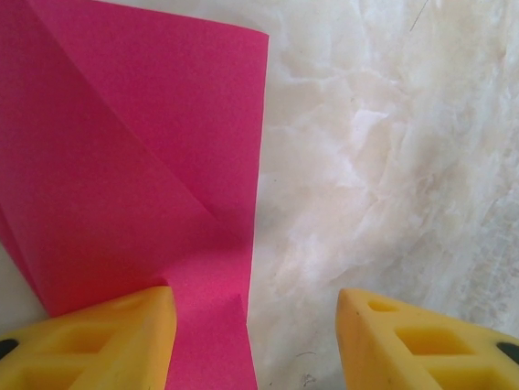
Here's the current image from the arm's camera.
Operator: Please tell me how far I should go up or down in the tool frame to center on the paper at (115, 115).
A) 5.1 cm down B) 5.1 cm up
Robot: B
Operator: In this picture, the paper is left of the gripper or right?
A) left B) right
Robot: A
Operator: what depth is the paper at
A) 11.8 cm B) 19.4 cm C) 32.0 cm D) 7.1 cm
Robot: D
